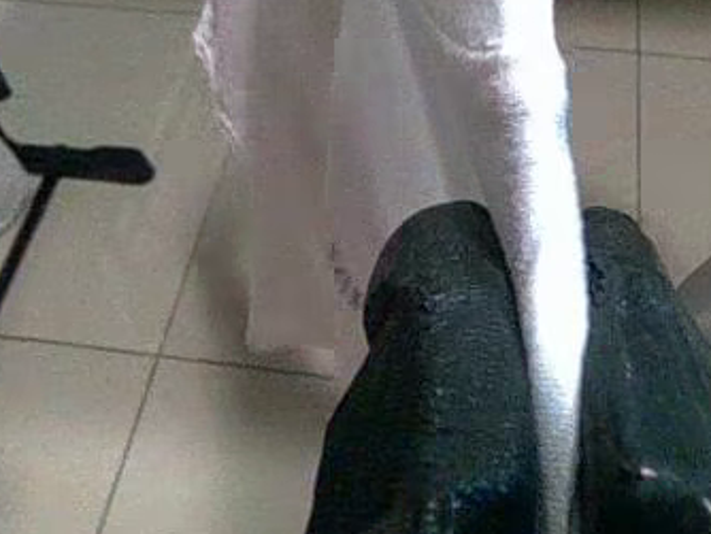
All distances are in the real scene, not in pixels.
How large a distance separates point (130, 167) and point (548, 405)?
1137 millimetres

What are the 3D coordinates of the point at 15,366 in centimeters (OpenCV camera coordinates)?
(-38.6, 11.2, 105.0)

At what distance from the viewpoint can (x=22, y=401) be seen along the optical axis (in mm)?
1031

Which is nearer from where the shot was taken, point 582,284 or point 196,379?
point 582,284

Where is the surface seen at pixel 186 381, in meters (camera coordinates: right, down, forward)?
(-0.190, 0.129, 1.027)

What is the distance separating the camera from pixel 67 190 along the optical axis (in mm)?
1161

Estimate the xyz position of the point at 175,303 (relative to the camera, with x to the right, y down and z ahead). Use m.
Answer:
(-0.214, 0.042, 1.074)

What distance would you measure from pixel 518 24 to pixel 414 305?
0.03 m

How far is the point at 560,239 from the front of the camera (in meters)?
0.07

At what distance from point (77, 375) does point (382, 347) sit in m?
1.03

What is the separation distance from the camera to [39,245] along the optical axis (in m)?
1.12

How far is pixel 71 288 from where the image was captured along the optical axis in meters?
1.09

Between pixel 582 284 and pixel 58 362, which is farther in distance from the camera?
pixel 58 362

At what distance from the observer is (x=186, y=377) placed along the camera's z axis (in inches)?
40.54

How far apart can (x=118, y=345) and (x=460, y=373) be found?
103.3 cm

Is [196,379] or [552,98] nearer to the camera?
[552,98]

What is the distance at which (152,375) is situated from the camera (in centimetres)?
103.3

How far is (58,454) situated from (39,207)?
32.4 centimetres

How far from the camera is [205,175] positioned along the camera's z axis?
3.809ft

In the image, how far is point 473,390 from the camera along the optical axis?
0.06m
